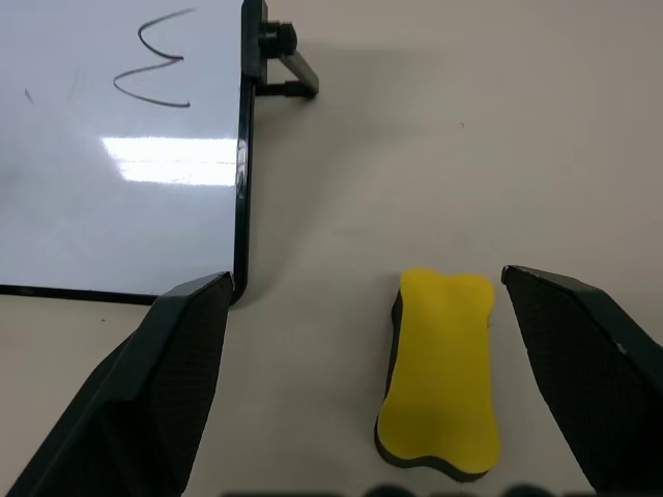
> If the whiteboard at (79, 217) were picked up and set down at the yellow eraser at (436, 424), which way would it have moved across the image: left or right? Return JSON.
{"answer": "right"}
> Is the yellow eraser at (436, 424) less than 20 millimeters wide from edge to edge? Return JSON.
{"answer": false}
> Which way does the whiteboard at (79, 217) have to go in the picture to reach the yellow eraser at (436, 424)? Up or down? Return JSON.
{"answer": "down"}
